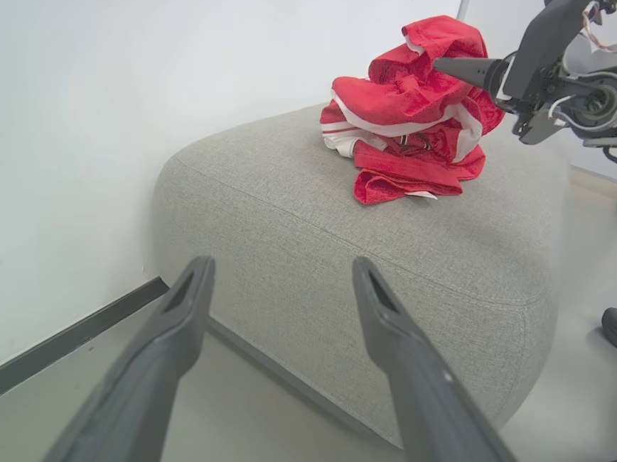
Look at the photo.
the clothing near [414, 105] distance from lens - 15.7 inches
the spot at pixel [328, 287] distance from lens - 15.3 inches
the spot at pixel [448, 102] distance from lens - 16.2 inches
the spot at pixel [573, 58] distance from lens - 13.1 inches
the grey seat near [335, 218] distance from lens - 15.8 inches
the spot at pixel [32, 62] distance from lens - 14.6 inches
